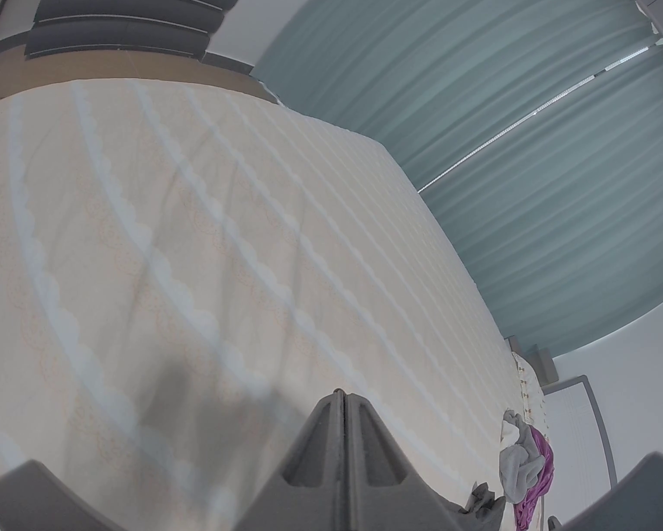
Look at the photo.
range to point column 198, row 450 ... 3.9 inches
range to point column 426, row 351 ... 13.5 inches
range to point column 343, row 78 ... 53.3 inches
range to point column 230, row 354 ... 5.8 inches
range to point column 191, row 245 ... 6.6 inches
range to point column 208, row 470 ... 3.7 inches
